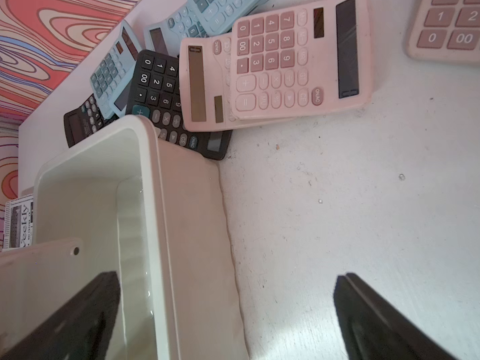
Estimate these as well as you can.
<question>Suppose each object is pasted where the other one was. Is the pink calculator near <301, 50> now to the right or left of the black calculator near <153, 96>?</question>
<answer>left</answer>
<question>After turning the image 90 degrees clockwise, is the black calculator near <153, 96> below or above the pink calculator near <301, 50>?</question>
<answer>above</answer>
